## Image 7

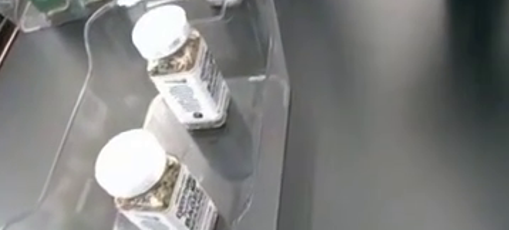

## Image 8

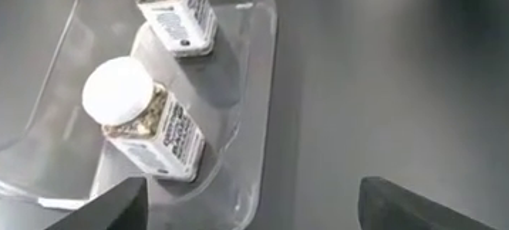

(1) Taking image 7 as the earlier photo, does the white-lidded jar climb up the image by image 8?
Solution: Yes
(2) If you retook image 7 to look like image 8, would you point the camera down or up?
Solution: Down
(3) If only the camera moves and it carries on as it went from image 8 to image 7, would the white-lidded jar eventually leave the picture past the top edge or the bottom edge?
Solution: The bottom edge
